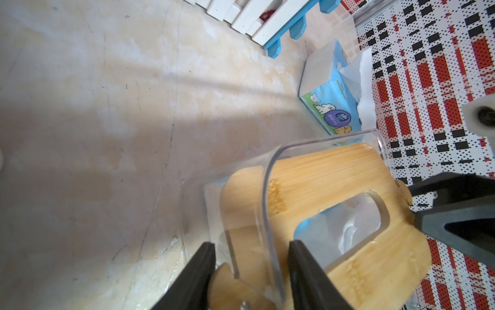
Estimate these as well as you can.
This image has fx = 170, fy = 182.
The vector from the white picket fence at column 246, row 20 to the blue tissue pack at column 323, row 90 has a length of 14 cm.
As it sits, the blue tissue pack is 6 cm tall.
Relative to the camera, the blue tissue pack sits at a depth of 25 cm.
